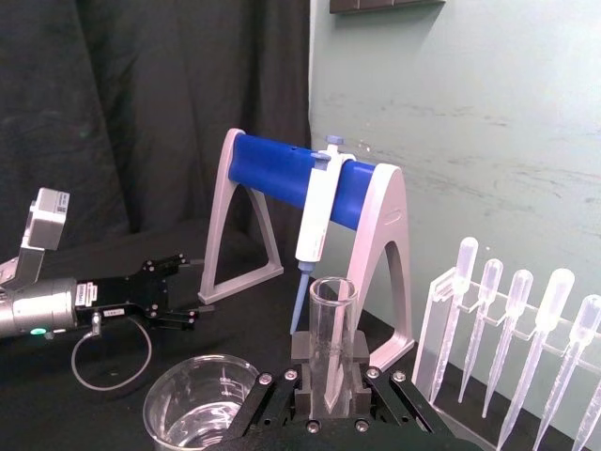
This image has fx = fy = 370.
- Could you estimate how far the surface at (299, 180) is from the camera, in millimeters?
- roughly 454 millimeters
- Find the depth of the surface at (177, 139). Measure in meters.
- roughly 0.85 meters
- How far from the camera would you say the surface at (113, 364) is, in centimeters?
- roughly 49 centimeters
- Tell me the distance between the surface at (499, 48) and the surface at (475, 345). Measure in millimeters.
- roughly 527 millimeters
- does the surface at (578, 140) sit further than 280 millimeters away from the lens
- yes
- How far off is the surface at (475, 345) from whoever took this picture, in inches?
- roughly 13 inches
